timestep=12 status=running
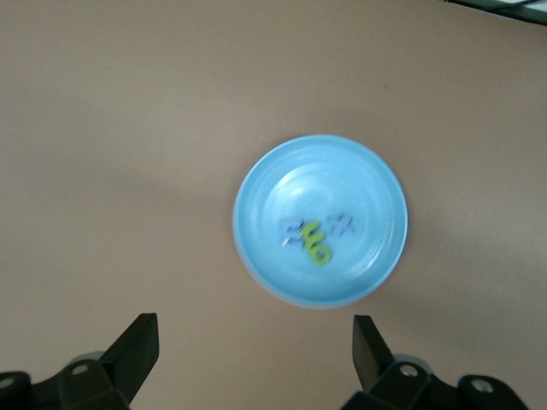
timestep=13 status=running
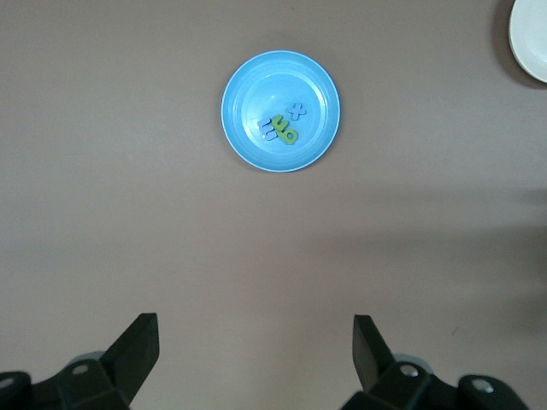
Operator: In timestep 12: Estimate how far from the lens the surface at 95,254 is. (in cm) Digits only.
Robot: 45.6
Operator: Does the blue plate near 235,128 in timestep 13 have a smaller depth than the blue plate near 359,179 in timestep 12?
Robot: no
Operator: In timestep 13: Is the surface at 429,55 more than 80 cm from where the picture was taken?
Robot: no
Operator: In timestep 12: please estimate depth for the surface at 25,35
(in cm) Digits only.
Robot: 44.9
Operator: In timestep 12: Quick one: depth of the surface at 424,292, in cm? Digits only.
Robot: 39.6
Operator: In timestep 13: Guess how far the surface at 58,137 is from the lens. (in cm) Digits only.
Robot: 59.6
